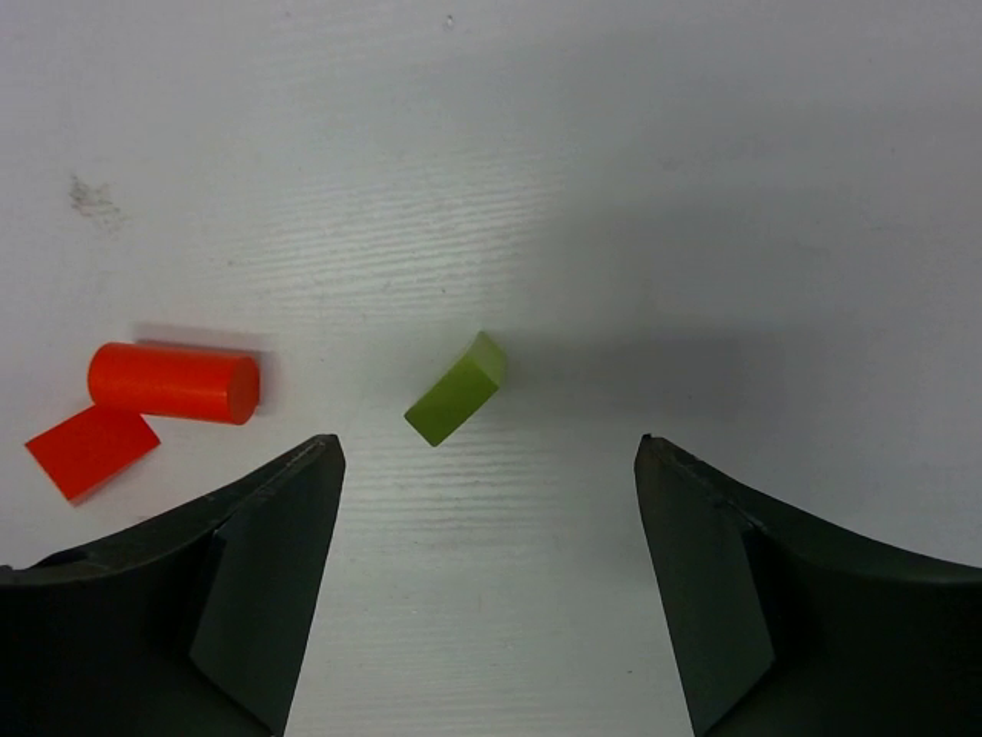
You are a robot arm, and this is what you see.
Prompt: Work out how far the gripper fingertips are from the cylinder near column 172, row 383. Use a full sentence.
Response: Right now, the cylinder near column 172, row 383 is 116 mm from the gripper tips.

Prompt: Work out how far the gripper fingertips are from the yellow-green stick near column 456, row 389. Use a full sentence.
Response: Right now, the yellow-green stick near column 456, row 389 is 22 mm from the gripper tips.

